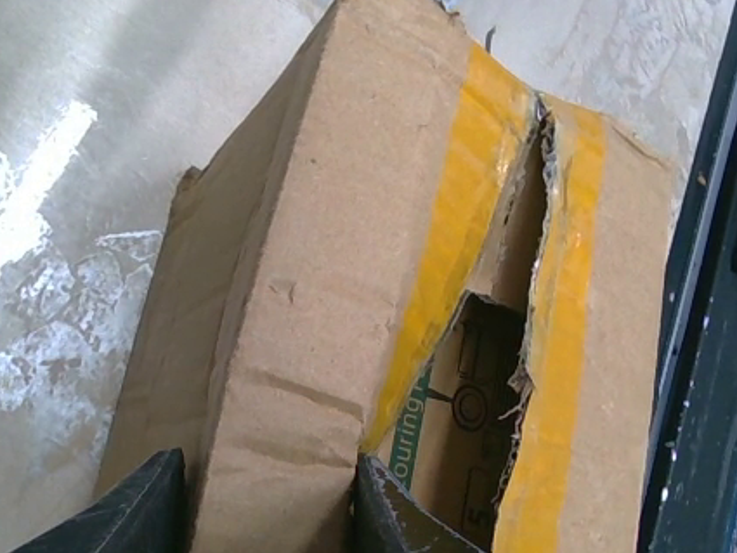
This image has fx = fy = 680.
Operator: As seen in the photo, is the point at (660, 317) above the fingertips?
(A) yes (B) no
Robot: (A)
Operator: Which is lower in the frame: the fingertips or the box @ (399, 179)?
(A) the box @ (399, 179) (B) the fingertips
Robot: (B)
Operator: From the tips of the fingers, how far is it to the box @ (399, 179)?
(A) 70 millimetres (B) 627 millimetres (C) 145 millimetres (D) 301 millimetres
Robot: (A)
